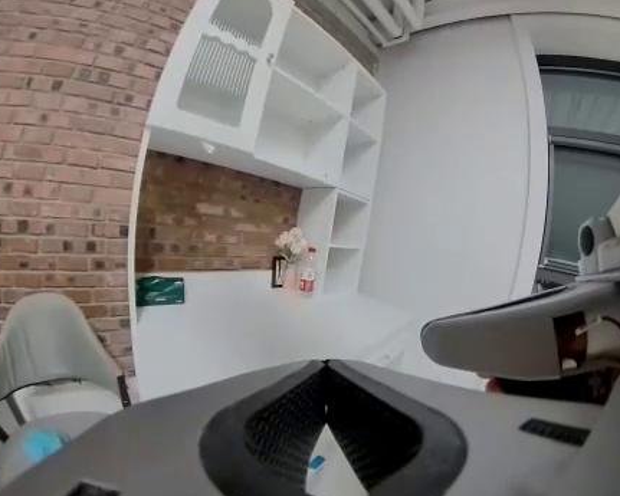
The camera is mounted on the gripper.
- Along the viewing direction, how far away is the spot at x=163, y=263? Roughly is fine.
- About 79 centimetres
- What's the as-the-crow-flies distance from the spot at x=446, y=204 to the spot at x=138, y=148? Roughly is fine.
- About 151 centimetres
- Which one's further back, the spot at x=138, y=148 or the spot at x=322, y=226?
- The spot at x=322, y=226
- For this image, determine the depth of the spot at x=479, y=76. Roughly is fine.
- About 91 centimetres
- how far away is the spot at x=442, y=227 from the camera in this shot
Roughly is fine.
- About 114 centimetres
- Quick one: depth of the spot at x=308, y=148? Roughly is fine.
- About 104 centimetres
- How far does the camera sit from the spot at x=446, y=204? Roughly is fine.
- About 112 centimetres
